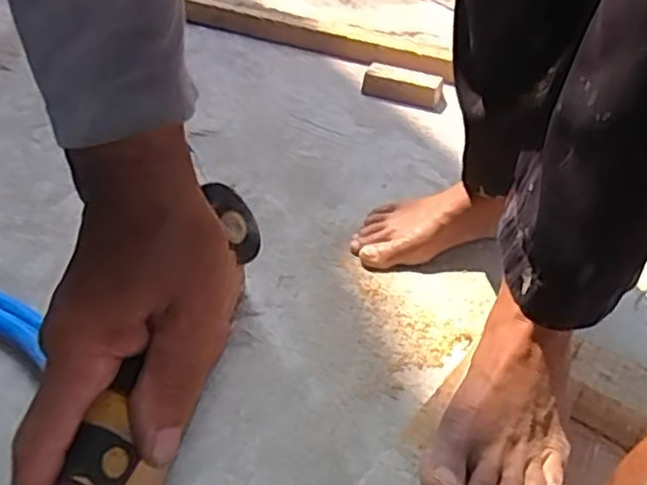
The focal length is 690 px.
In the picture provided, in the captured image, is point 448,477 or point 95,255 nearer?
point 95,255

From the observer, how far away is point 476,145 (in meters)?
0.673

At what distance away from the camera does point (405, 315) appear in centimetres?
65.6

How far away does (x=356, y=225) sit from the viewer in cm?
77.4

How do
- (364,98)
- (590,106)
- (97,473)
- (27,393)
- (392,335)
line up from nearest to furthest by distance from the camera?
(97,473) → (590,106) → (27,393) → (392,335) → (364,98)

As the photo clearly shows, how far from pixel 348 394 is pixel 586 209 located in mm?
248

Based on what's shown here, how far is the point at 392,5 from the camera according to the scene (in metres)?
1.594

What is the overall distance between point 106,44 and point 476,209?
1.702 ft

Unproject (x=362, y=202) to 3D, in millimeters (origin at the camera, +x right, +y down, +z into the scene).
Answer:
(46, -48, 812)

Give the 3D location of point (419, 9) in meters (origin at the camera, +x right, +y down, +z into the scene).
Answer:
(0.224, -0.543, 1.613)

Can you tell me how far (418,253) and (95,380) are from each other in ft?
1.627

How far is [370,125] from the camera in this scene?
0.998 m

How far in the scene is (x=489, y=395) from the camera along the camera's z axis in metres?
0.464

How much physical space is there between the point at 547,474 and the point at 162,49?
360 mm

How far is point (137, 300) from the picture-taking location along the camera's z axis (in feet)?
0.844

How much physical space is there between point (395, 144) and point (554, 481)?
0.583 metres

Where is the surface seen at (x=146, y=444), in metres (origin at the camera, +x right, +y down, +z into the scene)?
(-0.067, 0.077, 0.263)

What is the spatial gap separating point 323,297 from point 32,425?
0.434 metres

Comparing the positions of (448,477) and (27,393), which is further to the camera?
(27,393)

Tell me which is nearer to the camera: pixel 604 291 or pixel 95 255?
pixel 95 255

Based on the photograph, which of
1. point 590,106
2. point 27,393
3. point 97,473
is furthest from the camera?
point 27,393

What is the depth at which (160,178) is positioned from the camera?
0.273 metres

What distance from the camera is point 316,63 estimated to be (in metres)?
1.147
